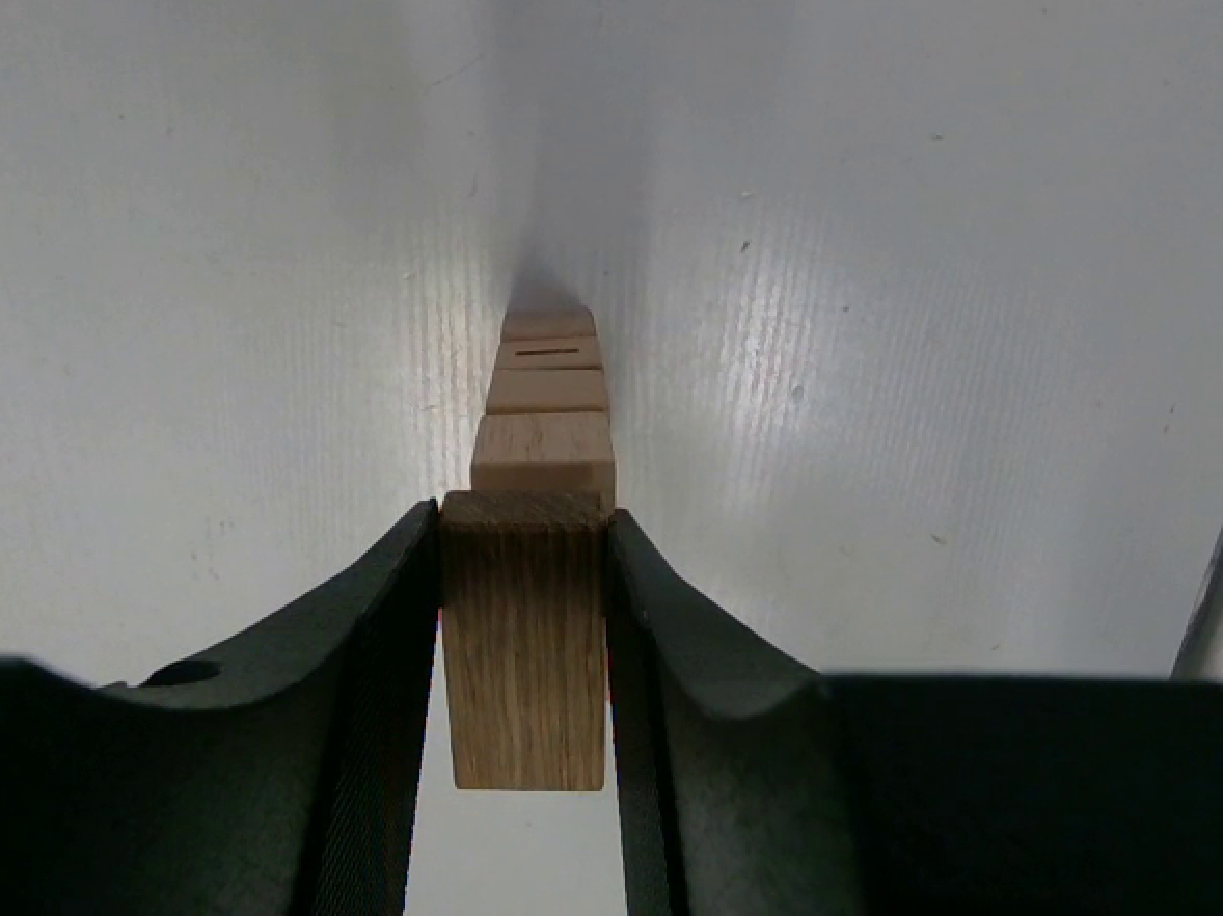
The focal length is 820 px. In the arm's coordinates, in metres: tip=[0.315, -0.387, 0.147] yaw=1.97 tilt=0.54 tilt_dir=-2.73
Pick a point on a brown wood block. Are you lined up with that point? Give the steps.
Brown wood block: pixel (520, 325)
Going straight down, the gripper lands at: (523, 519)
Offset right in the picture ≈ -0.008 m
Offset up in the picture ≈ 0.009 m
Picture right, in the arm's axes = (cos(yaw), sin(yaw)) = (cos(1.97), sin(1.97)) = (-0.389, 0.921)
Picture up, in the arm's axes = (-sin(yaw), cos(yaw)) = (-0.921, -0.389)
Move = offset right × picture right + offset up × picture up = -0.008 × (-0.389, 0.921) + 0.009 × (-0.921, -0.389) = (-0.005, -0.011) m
New position = tip + move = (0.315, -0.387) + (-0.005, -0.011) = (0.310, -0.398) m
Distance to move = √((-0.005)² + (-0.011)²) = 0.012 m
Lined up (within 0.02 m)? 0.012 < 0.02, so yes
